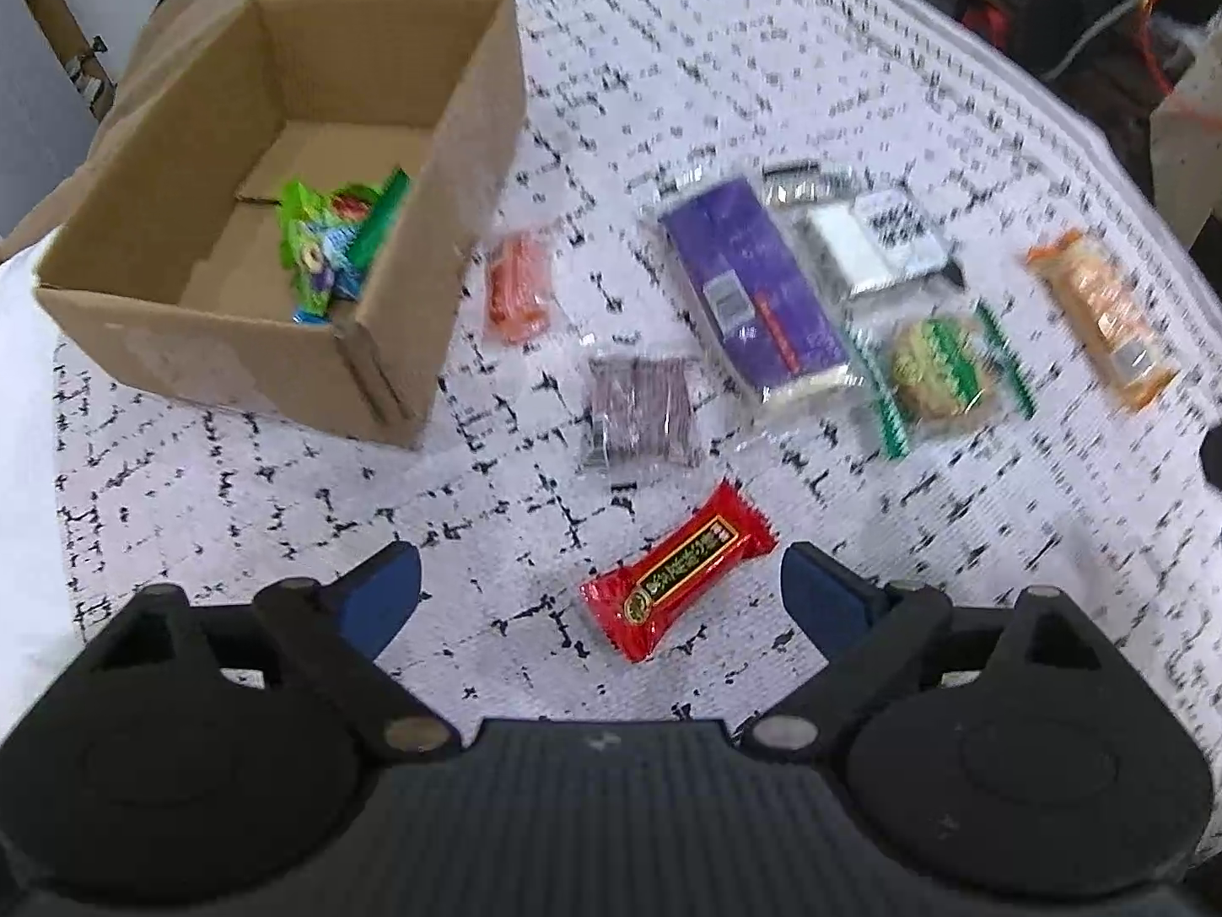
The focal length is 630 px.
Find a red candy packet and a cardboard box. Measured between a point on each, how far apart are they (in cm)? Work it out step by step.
Red candy packet: pixel (638, 601), depth ≈ 20.6 cm
Cardboard box: pixel (165, 277), depth ≈ 24.5 cm
Difference in the image plane ≈ 25.7 cm
Depth difference = 24.5 − 20.6 = 3.9 cm
Total distance = √(difference in the image plane² + depth difference²) = √(25.7² + 3.9²) = 26.0 cm
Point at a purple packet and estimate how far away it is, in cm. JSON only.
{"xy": [778, 342], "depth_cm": 22.5}
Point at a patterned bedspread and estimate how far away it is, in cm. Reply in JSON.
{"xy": [765, 52], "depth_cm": 35.4}
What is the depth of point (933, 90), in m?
0.331
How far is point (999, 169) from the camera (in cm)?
29.6
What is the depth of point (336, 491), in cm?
23.7
